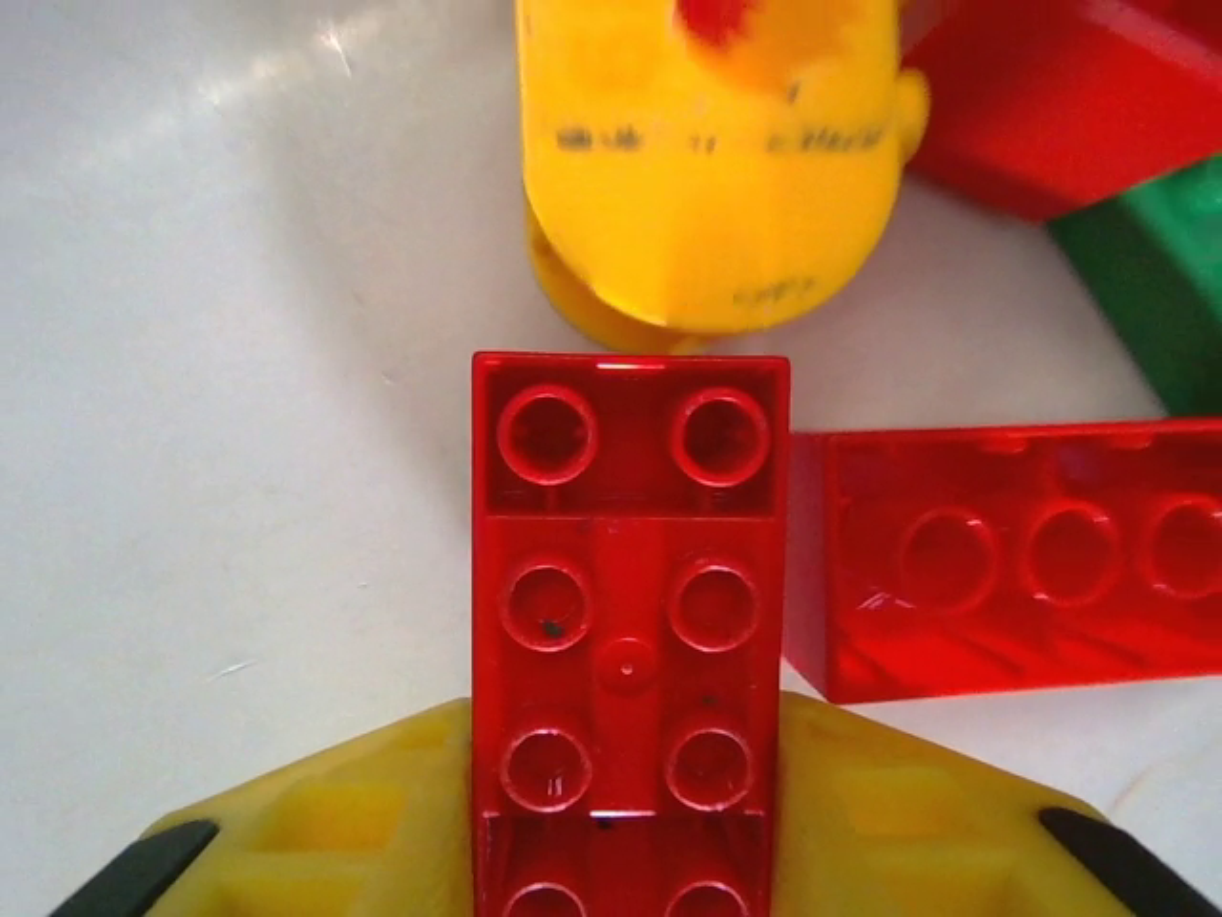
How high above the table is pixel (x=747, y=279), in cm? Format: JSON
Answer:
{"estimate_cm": 3.1}
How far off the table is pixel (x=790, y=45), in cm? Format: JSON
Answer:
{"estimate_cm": 3.1}
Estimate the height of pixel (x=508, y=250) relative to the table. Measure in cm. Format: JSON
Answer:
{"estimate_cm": 0.0}
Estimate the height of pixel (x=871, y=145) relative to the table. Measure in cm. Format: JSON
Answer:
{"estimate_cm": 3.1}
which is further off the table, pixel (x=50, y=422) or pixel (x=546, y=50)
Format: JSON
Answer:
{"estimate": "pixel (x=546, y=50)"}
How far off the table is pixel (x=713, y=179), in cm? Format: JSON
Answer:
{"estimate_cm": 3.1}
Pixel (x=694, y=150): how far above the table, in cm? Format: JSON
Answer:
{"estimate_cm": 3.1}
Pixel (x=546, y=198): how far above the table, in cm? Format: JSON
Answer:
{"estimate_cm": 3.1}
